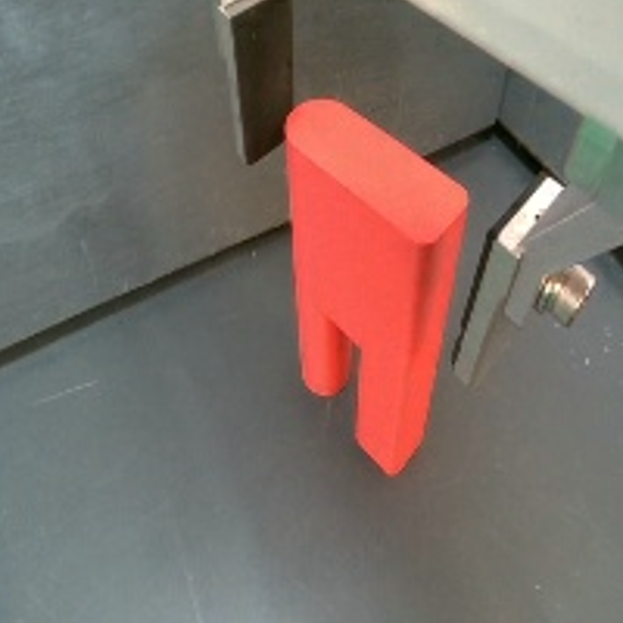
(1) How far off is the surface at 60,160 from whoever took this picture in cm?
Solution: 24.0cm
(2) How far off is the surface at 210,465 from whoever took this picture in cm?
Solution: 21.2cm
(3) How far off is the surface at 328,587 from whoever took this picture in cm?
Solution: 18.4cm
